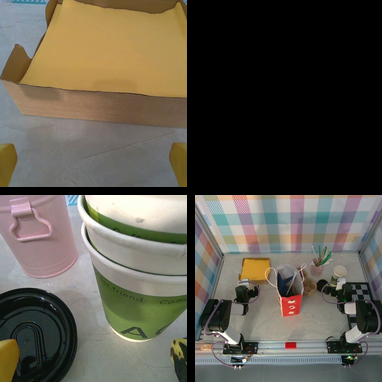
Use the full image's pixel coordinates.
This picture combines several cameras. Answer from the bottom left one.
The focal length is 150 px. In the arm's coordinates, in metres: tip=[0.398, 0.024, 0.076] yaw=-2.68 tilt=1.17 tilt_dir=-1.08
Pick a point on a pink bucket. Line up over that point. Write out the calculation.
Pink bucket: at (34, 234)
Where the gripper would land: (99, 372)
Error right in the picture ~ -0.064 m
Error up in the picture ~ 0.122 m
Picture right, in the arm's axes = (cos(yaw), sin(yaw)) = (cos(-2.68), sin(-2.68)) = (-0.895, -0.445)
Picture up, in the arm's axes = (-sin(yaw), cos(yaw)) = (0.445, -0.895)
Move = error right * picture right + error up * picture up = -0.064 * (-0.895, -0.445) + 0.122 * (0.445, -0.895) = (0.112, -0.081) m
Goal = tip + move = (0.398, 0.024) + (0.112, -0.081) = (0.510, -0.057) m
Distance to move = sqrt(0.112**2 + (-0.081)**2) = 0.138 m
Already lined up (within 0.02 m)? 0.138 >= 0.02, so no
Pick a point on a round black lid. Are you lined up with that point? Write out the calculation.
Round black lid: at (23, 331)
Where the gripper would land: (99, 372)
Error right in the picture ~ -0.068 m
Error up in the picture ~ 0.029 m
Picture right, in the arm's axes = (cos(yaw), sin(yaw)) = (cos(-2.68), sin(-2.68)) = (-0.895, -0.445)
Picture up, in the arm's axes = (-sin(yaw), cos(yaw)) = (0.445, -0.895)
Move = error right * picture right + error up * picture up = -0.068 * (-0.895, -0.445) + 0.029 * (0.445, -0.895) = (0.074, 0.004) m
Goal = tip + move = (0.398, 0.024) + (0.074, 0.004) = (0.472, 0.028) m
Distance to move = sqrt(0.074**2 + 0.004**2) = 0.074 m
Lined up (within 0.02 m)? 0.074 >= 0.02, so no
